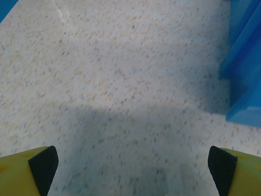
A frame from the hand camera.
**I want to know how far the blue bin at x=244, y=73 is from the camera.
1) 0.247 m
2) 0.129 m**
2

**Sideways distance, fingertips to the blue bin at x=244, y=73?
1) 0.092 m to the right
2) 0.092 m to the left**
1

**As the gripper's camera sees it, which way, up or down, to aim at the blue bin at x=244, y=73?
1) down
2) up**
2

